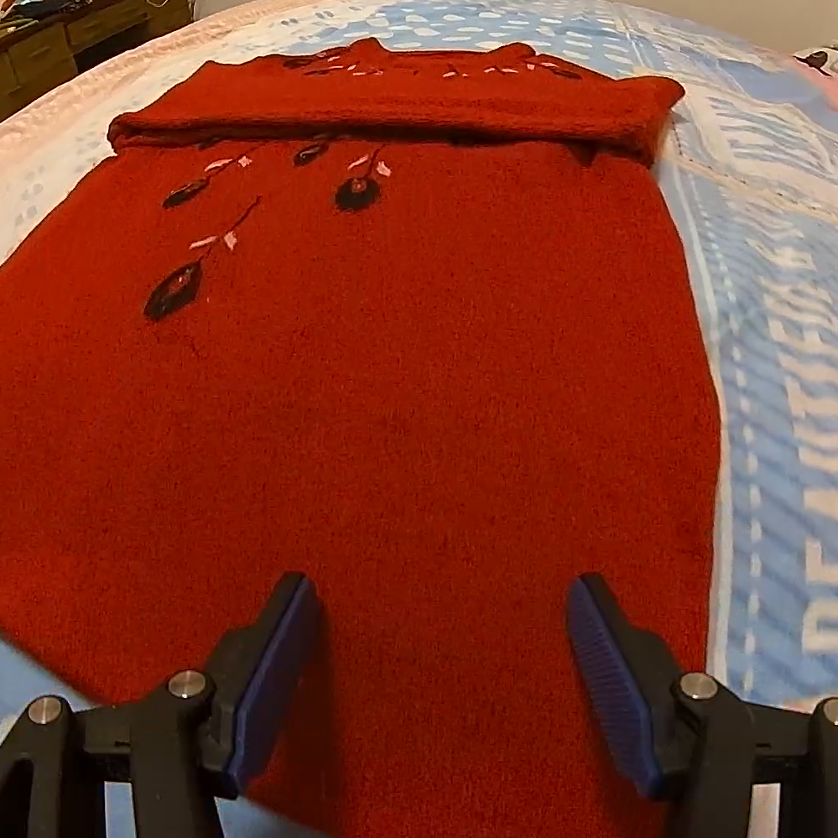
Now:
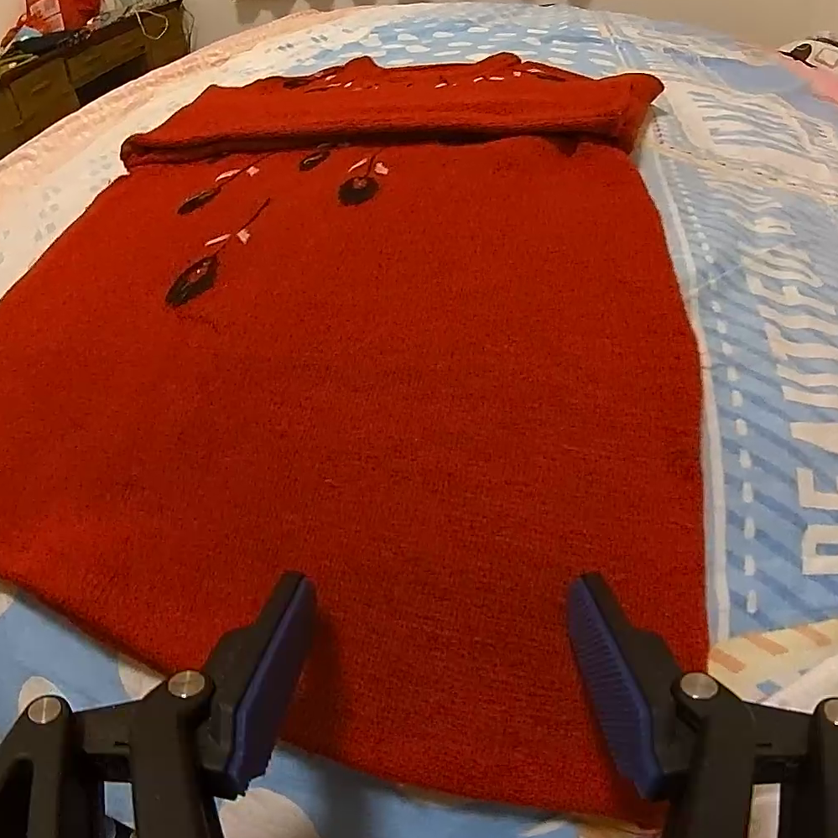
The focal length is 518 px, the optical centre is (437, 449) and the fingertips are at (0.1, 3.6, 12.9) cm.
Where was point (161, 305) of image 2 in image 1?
[140, 317]
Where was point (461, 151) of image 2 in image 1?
[470, 154]
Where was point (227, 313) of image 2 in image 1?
[210, 332]
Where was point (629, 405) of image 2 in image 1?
[641, 470]
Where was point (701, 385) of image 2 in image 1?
[717, 446]
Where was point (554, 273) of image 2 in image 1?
[566, 303]
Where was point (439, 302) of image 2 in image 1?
[442, 331]
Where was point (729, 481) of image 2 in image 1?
[737, 555]
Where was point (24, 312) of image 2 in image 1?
[0, 309]
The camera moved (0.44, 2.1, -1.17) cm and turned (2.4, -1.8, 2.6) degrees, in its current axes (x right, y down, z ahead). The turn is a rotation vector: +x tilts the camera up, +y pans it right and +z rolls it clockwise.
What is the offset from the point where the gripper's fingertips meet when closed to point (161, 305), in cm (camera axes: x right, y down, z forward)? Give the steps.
Match in image 1: (140, 317)
Lens distortion: large, but it has little effect on this depth
Without the rotation = (140, 317) rotated by (-2.4, 1.8, -2.6) degrees = (159, 355)
Shift in y = 355 - 305 = 50 px
Pixels from centre = 355 - 449 = -94 px
Depth = (focal length * move down - pixels from centre * move ahead) / shift = (518 * 2.1 - (-94) * (-1.17)) / 50 = (1087.8 - 109.98) / 50 = 977.82 / 50 = 19.6 cm
Right of the camera ≈ -12.0 cm
Down from the camera ≈ -6.3 cm
Offset = (right, down, depth) - fingertips = (-12.0, -6.3, 19.6) - (0.1, 3.6, 12.9) = (-12.1, -9.9, 6.7) cm
Between the fingers? no
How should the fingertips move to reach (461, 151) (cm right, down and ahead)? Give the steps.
Match in image 1: (470, 154)
Lens distortion: too large to triangulate
Estimated depth ≈ 23.9 cm
Right of the camera ≈ 1.3 cm
Down from the camera ≈ -15.7 cm
Offset = (right, down, depth) - fingertips = (1.3, -15.7, 23.9) - (0.1, 3.6, 12.9) = (1.2, -19.3, 11.0) cm
Between the fingers? no
